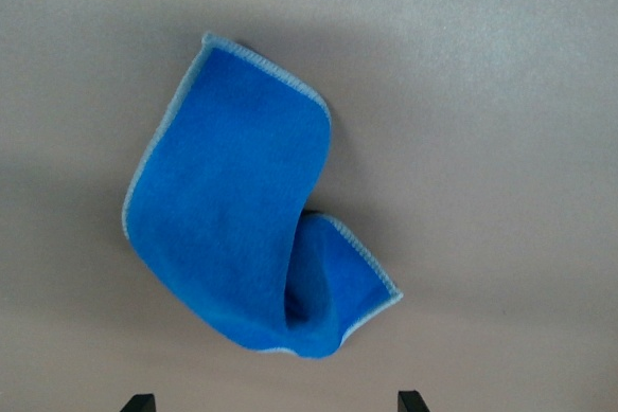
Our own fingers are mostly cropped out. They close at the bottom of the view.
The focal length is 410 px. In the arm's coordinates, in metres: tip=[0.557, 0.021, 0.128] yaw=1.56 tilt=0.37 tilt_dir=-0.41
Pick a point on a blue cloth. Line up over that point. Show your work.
Blue cloth: at (280, 278)
Where the gripper would land: (302, 304)
Gap right in the image ≈ -0.009 m
Gap up in the image ≈ 0.024 m
Image right, in the arm's axes = (cos(yaw), sin(yaw)) = (cos(1.56), sin(1.56)) = (0.011, 1.000)
Image up, in the arm's axes = (-sin(yaw), cos(yaw)) = (-1.000, 0.011)
Move = gap right * image right + gap up * image up = -0.009 * (0.011, 1.000) + 0.024 * (-1.000, 0.011) = (-0.024, -0.009) m
New position = tip + move = (0.557, 0.021) + (-0.024, -0.009) = (0.533, 0.012) m
Distance to move = sqrt((-0.024)^2 + (-0.009)^2) = 0.026 m
Lined up already (within 0.02 m)? 0.026 >= 0.02, so no
